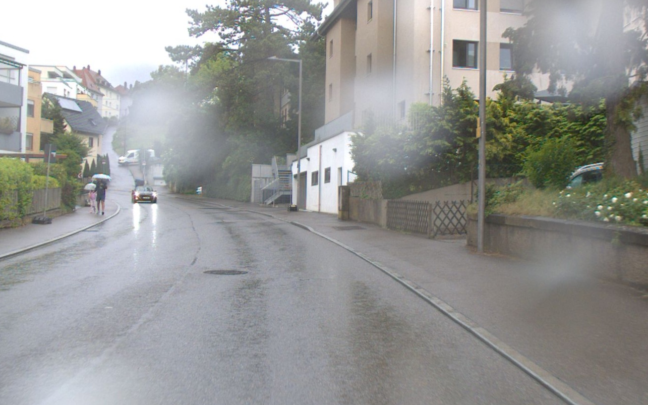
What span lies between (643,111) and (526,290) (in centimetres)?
493

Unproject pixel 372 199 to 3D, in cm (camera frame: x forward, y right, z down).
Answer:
(2914, 173, -10)

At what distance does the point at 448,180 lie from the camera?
2775cm

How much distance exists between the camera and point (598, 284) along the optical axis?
1175 cm

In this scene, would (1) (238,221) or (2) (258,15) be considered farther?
(2) (258,15)

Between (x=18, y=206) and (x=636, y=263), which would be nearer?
(x=636, y=263)

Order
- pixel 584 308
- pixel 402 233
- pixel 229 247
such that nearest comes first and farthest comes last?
pixel 584 308, pixel 229 247, pixel 402 233

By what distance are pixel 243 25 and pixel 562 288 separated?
5587 cm

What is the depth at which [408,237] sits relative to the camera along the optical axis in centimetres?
2281

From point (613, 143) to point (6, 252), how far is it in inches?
512

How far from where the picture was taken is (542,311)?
9.52 metres

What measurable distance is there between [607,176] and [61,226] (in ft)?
64.2

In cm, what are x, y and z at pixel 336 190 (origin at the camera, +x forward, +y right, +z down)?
(3941, 60, -54)

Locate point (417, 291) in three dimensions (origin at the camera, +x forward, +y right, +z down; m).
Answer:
(12.11, 1.39, 1.26)

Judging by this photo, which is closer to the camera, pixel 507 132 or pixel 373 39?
pixel 507 132

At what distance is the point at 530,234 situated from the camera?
49.6 ft

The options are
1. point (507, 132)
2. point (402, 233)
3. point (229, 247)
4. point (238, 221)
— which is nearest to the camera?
point (229, 247)

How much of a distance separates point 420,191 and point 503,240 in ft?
36.1

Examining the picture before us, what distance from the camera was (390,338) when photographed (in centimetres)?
843

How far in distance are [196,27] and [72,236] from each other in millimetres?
48051

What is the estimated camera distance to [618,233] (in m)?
11.3

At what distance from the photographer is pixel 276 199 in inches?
2288

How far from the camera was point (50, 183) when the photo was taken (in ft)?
94.4
